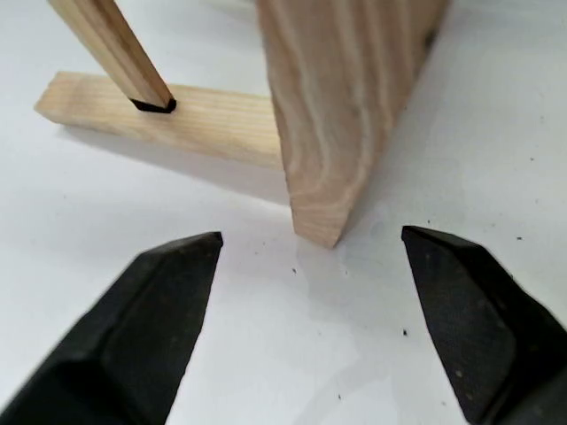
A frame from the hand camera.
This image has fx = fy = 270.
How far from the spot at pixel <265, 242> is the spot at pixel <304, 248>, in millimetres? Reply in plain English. I'd say 22 mm.
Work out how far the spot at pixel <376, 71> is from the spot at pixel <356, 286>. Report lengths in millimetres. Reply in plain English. I get 107 mm.
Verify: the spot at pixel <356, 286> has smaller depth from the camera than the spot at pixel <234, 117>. Yes
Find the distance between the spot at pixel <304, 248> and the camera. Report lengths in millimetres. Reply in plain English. I'd say 147 mm.
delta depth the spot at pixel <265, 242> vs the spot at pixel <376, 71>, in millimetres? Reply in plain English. The spot at pixel <265, 242> sits 98 mm further back.
